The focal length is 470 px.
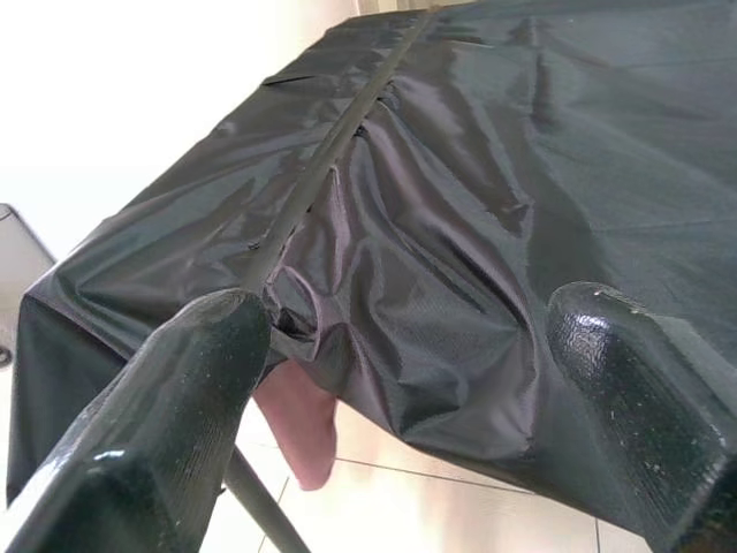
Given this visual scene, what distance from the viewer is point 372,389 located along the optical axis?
193 mm

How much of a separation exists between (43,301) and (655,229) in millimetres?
278

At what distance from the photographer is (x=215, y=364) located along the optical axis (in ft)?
0.24

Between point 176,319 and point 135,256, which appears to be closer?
point 176,319

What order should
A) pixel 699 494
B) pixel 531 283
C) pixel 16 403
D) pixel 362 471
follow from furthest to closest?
pixel 362 471
pixel 16 403
pixel 531 283
pixel 699 494

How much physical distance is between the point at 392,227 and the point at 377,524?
760 millimetres

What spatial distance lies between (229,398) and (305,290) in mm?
119

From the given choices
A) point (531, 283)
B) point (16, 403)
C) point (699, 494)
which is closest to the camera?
point (699, 494)

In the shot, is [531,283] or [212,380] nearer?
[212,380]

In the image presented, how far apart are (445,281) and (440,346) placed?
26 mm

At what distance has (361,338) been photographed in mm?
189

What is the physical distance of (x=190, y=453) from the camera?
0.216ft

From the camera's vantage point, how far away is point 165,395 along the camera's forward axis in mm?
64

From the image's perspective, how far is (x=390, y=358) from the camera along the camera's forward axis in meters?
0.19

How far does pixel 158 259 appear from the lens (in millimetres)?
236

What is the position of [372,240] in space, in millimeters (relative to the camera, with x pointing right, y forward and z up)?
(0, 200, 15)

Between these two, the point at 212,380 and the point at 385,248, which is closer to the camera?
the point at 212,380

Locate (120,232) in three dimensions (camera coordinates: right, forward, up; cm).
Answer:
(-13.6, 25.2, 2.4)

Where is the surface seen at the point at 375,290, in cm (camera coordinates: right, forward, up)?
(0.1, 19.3, -0.6)

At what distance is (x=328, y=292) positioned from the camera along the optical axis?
19.3cm

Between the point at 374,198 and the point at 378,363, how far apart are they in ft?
0.24

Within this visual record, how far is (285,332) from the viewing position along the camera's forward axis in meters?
0.20
